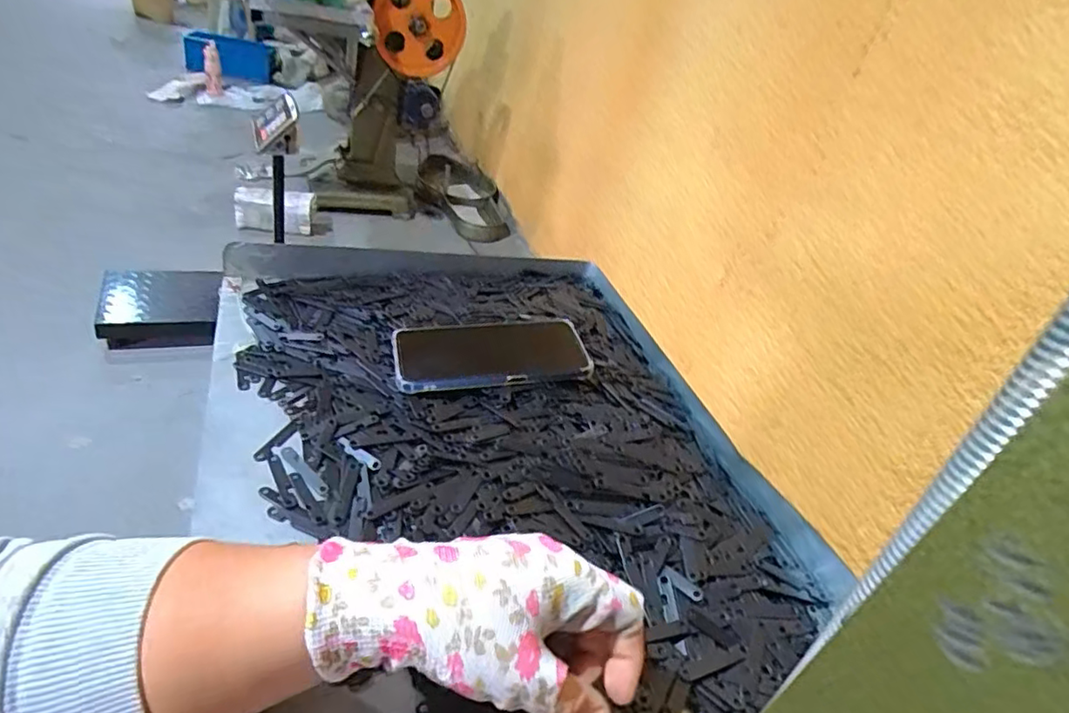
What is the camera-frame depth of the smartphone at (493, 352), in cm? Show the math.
Edge pixels: (393, 363), (586, 348)
Physical size across the view ≈ 17.1 cm
Apparent size = √((586 − 393)² + (363 − 348)²) = 194 px
Focal length ≈ 620 px
Distance = focal length × physical size / apparent size = 620 × 17.1 / 194 = 54.6 cm
